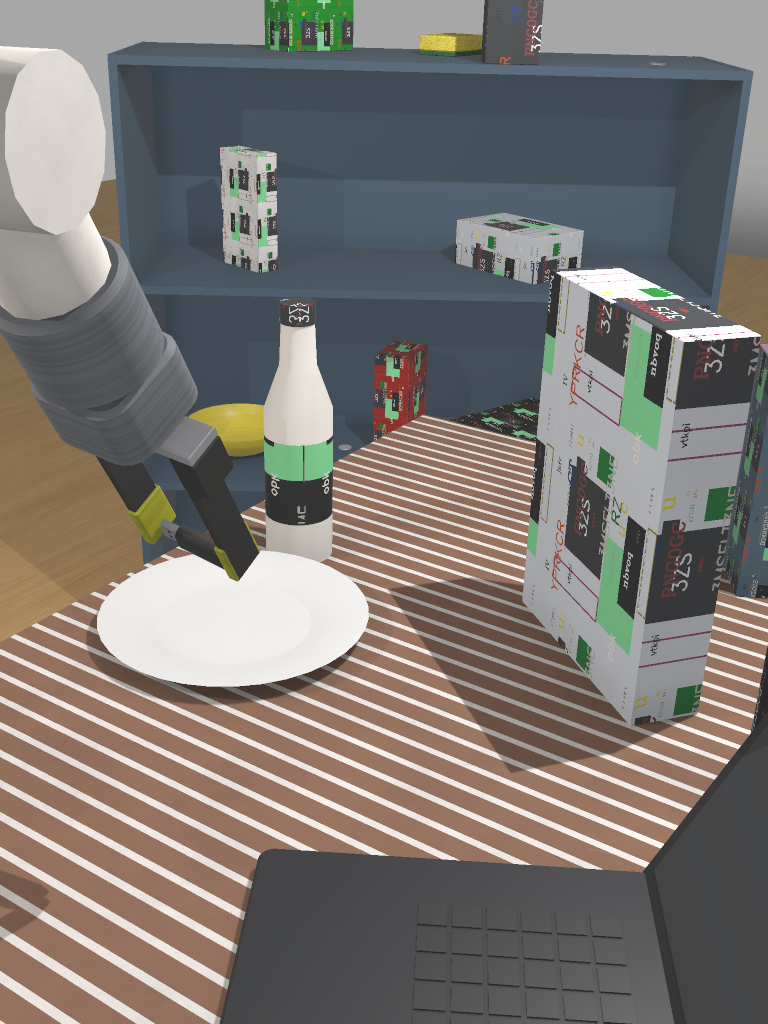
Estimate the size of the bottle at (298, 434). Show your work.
Real size ≈ 22.6 cm
Edge pixels: (298, 297), (298, 555)
Apparent size = 555 - 297 = 258 px
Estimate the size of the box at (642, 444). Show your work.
Real size ≈ 30.5 cm
Edge pixels: (619, 712), (657, 286)
Apparent size = sqrt((657 - 619)^2 + (712 - 286)^2) = 428 px
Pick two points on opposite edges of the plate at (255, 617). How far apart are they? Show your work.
Real size ≈ 21.3 cm
Edge pixels: (97, 627), (368, 611)
Apparent size = sqrt((368 - 97)^2 + (627 - 611)^2) = 271 px
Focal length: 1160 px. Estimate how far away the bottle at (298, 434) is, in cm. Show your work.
Distance = focal length * real size / apparent size = 1160 * 22.6 / 258 = 101.6 cm
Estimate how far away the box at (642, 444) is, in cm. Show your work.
Distance = focal length * real size / apparent size = 1160 * 30.5 / 428 = 82.7 cm
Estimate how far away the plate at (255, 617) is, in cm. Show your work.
Distance = focal length * real size / apparent size = 1160 * 21.3 / 271 = 91.2 cm
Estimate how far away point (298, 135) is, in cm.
190.5
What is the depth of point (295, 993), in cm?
59.0
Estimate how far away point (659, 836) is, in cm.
72.2
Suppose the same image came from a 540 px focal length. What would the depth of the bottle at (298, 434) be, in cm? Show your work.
Distance = focal length * real size / apparent size = 540 * 22.6 / 258 = 47.3 cm
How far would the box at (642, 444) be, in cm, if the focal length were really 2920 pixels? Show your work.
Distance = focal length * real size / apparent size = 2920 * 30.5 / 428 = 208.1 cm
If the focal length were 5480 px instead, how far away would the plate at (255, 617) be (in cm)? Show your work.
Distance = focal length * real size / apparent size = 5480 * 21.3 / 271 = 430.7 cm
